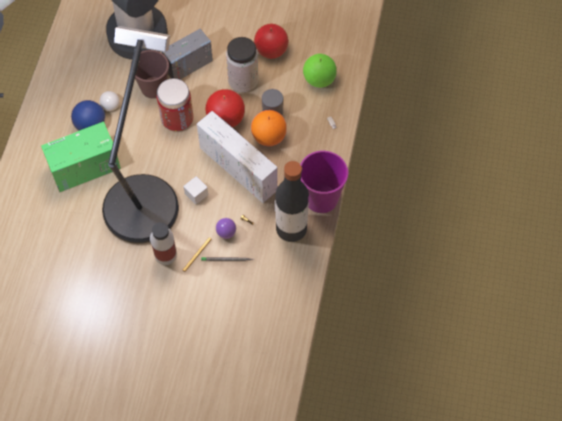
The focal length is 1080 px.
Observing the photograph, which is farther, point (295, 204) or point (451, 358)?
point (451, 358)

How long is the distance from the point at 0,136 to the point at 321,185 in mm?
1250

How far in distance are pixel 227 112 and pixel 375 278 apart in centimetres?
86.2

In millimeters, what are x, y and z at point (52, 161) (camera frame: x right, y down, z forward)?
(-428, -91, 2017)

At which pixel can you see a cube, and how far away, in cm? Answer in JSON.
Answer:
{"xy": [196, 190], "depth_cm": 204.6}

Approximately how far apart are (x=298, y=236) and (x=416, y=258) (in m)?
0.86

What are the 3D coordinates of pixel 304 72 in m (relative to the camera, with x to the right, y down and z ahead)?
(0.047, -0.278, 2.162)

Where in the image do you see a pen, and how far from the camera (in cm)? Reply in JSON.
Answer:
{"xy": [225, 259], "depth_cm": 200.8}

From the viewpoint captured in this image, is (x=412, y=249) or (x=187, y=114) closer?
(x=187, y=114)

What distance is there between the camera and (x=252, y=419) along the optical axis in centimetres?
187.6

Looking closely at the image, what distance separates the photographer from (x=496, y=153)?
2.96 metres

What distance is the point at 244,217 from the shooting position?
80.63 inches

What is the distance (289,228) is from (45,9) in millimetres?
1531

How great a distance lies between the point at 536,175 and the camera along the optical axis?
292.7 cm

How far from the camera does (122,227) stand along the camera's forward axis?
2.03m

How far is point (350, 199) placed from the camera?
289.3 centimetres

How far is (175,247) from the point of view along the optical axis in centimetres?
198.5

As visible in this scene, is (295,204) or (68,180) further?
(68,180)

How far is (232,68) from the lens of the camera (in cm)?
211.7
